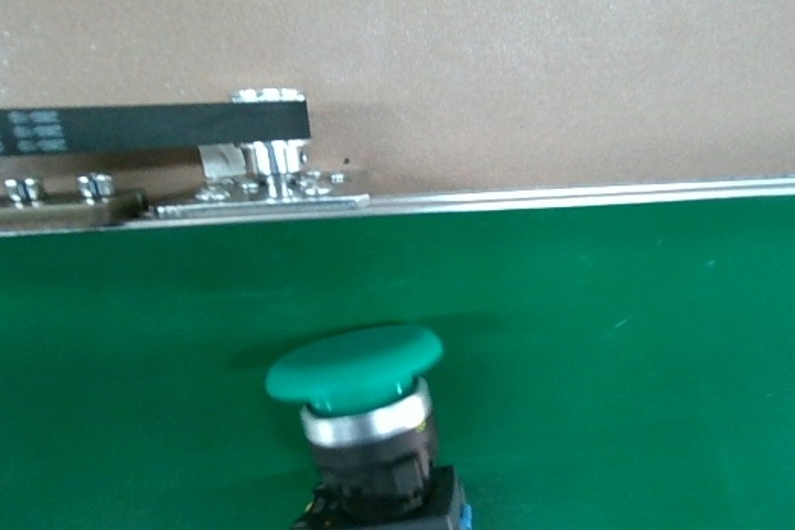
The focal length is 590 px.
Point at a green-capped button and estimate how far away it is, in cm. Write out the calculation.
Pixel: (357, 372)
Opposite edges: (269, 393), (442, 350)
Size in the image = sqrt((442 - 269)^2 + (393 - 350)^2) = 178 px
True size ≈ 3.8 cm
Distance from the camera = focal length * true size / size in the image = 590 * 3.8 / 178 = 12.6 cm
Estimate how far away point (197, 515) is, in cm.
15.9
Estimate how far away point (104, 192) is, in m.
0.136
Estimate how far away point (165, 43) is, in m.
0.178
